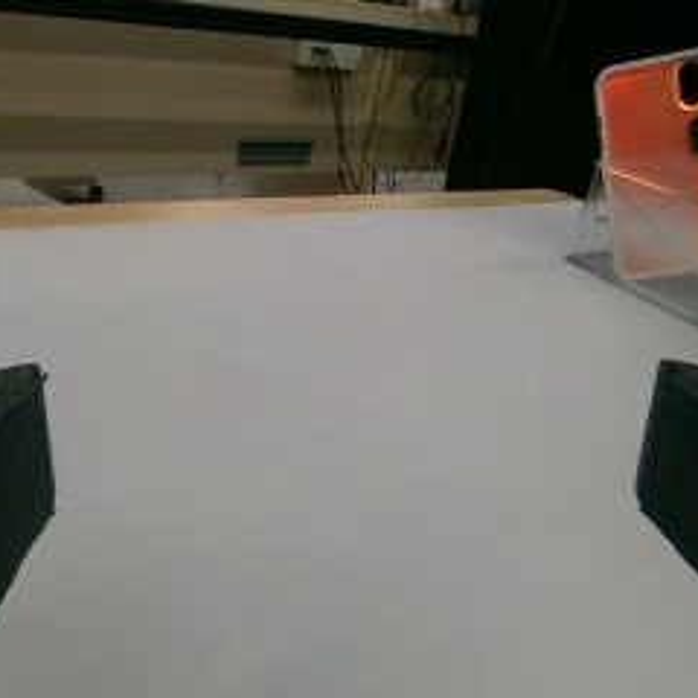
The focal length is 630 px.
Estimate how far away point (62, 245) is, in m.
0.378
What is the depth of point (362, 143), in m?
1.708
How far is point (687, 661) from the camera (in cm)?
18.2
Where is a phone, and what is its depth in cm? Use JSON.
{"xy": [664, 181], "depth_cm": 42.3}
